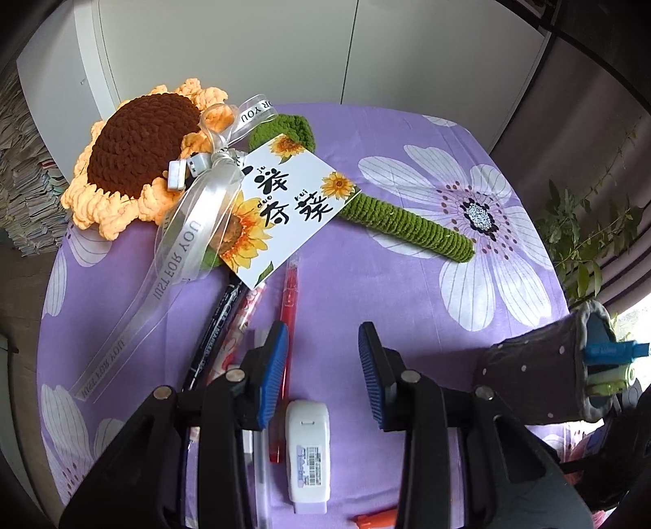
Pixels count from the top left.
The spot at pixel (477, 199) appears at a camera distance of 23.8 cm.
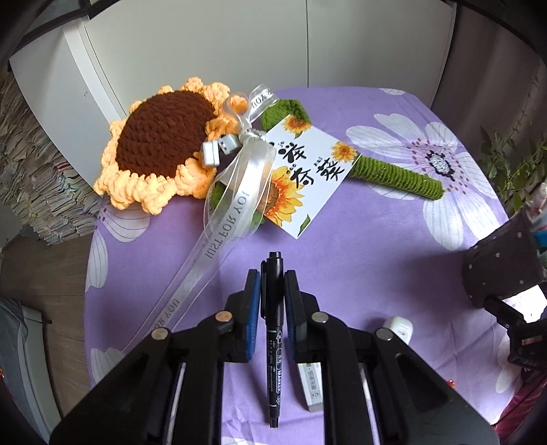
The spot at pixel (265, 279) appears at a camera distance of 11.5 cm.
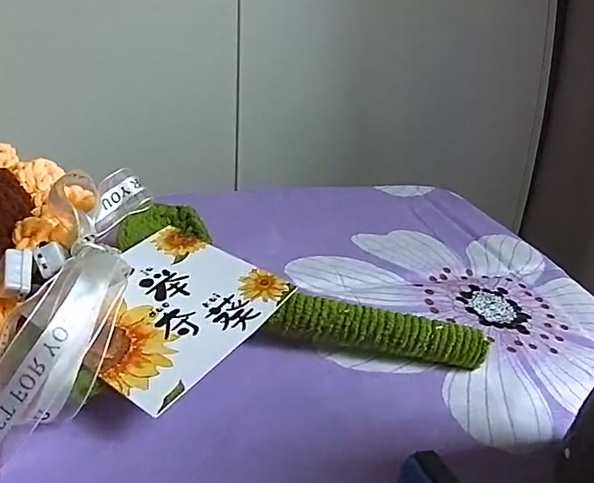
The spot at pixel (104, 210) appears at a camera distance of 29.8 cm.
